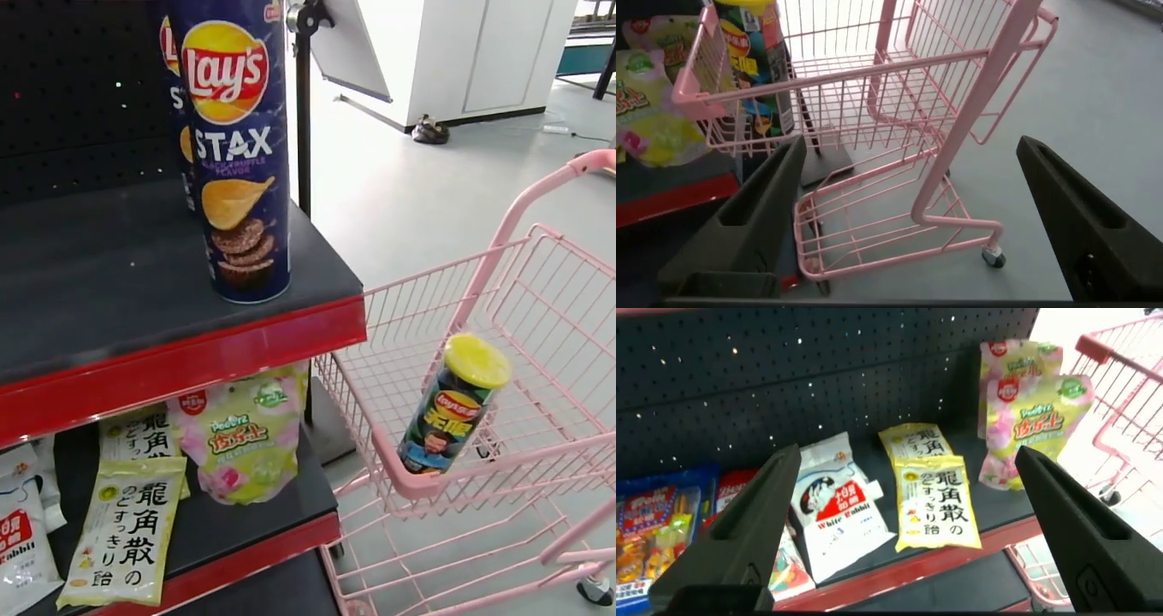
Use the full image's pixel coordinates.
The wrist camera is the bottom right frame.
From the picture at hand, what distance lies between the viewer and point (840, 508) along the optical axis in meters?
0.445

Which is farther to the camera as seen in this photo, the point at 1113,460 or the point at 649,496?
the point at 1113,460

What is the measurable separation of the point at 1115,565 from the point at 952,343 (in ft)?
1.703

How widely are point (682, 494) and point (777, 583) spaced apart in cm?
24.0

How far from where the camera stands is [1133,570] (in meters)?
0.070

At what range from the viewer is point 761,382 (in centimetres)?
45.1

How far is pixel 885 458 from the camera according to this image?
22.32 inches

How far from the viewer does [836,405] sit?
1.737 feet

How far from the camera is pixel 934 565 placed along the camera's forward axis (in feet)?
1.454

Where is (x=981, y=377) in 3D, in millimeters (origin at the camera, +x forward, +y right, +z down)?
(541, 178, -176)

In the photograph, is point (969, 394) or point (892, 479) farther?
point (969, 394)

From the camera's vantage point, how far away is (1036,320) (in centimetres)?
55.5

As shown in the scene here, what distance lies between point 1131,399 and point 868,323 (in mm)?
441

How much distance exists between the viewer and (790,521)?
0.452 m

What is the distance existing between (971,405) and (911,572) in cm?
40.2

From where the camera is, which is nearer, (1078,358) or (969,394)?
(1078,358)

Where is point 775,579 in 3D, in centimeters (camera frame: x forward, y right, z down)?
(39.1, -16.0, 15.6)
